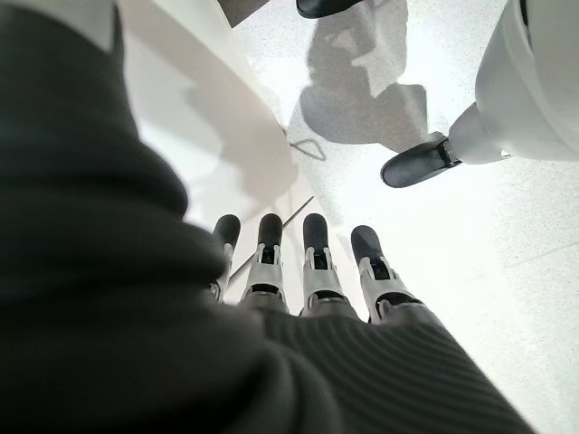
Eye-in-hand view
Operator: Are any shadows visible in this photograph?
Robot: Yes, shadows are visible.
Operator: please estimate depth for the pale floor at (507, 254)
Robot: About 51.6 cm.
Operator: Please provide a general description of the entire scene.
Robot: The view shows mechanical fingers with dark tips extending over a pale, speckled surface. Dark, ribbed material fills much of the lower left, and a white part with a black tip appears at the upper right. A smooth white surface lies toward the upper left, and shadows fall across the scene.
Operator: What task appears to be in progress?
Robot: A robotic hand appears to be reaching over a pale surface, although its exact purpose is not clear.
Operator: is point (378, 80) closer than 98 cm to the camera
Robot: Yes.
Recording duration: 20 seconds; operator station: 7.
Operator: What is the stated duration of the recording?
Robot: The stated duration of the recording is 20 seconds.
Operator: How far away does point (316, 82) sit from the point where this was shot?
Robot: About 52.9 cm.
Operator: Point (512, 300) is how far from the camera?
Robot: About 52.9 cm.
